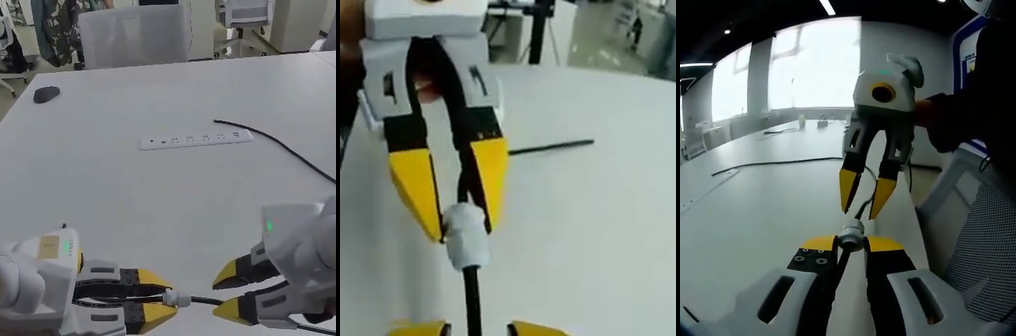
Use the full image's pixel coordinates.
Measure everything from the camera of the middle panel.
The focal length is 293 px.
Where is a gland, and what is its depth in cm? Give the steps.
Location: (463, 230)
Opposite edges: (460, 202), (470, 267)
Size in the image = √((470 − 460)² + (267 − 202)²) = 66 px
Real size ≈ 3.2 cm
Depth = focal length × real size / size in the image = 293 × 3.2 / 66 = 14.2 cm
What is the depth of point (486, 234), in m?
0.141
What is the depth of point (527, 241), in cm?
26.6
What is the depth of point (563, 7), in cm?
167.0
